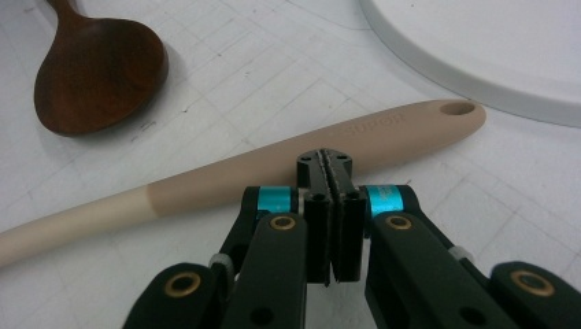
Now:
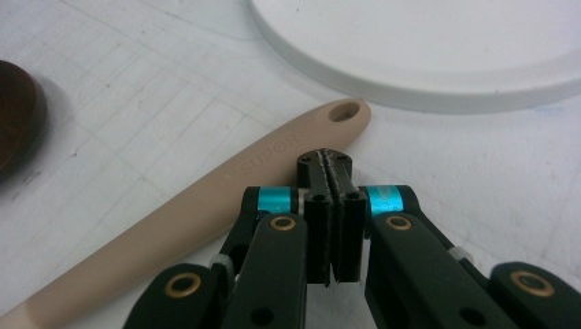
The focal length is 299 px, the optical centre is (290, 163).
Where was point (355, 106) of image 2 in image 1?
[469, 106]
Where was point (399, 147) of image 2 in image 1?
[507, 151]
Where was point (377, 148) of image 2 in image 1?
[483, 149]
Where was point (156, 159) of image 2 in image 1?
[260, 126]
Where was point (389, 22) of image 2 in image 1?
[513, 26]
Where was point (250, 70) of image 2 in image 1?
[355, 57]
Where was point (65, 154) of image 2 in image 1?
[177, 109]
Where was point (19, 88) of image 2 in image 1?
[149, 47]
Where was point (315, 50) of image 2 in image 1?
[430, 45]
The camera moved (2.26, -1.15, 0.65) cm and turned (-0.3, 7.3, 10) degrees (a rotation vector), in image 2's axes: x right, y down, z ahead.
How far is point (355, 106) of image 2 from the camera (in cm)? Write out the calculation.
Match in image 1: (469, 106)
Lens distortion: small
With the camera's turn undone = (469, 106) rotated by (0.3, -7.3, -10) degrees = (409, 83)
Parallax in x = 409 - 355 = 54 px
Pixels from centre = 409 - 290 = 119 px
Depth = (focal length * move right - pixels from centre * move ahead) / parallax = (299 * 2.26 - 119 * 0.65) / 54 = (675.74 - 77.35) / 54 = 598.39 / 54 = 11.1 cm
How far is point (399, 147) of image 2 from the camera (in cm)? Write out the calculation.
Match in image 1: (507, 151)
Lens distortion: small
With the camera's turn undone = (507, 151) rotated by (0.3, -7.3, -10) degrees = (449, 119)
Parallax in x = 449 - 399 = 50 px
Pixels from centre = 449 - 290 = 159 px
Depth = (focal length * move right - pixels from centre * move ahead) / parallax = (299 * 2.26 - 159 * 0.65) / 50 = (675.74 - 103.35) / 50 = 572.39 / 50 = 11.4 cm
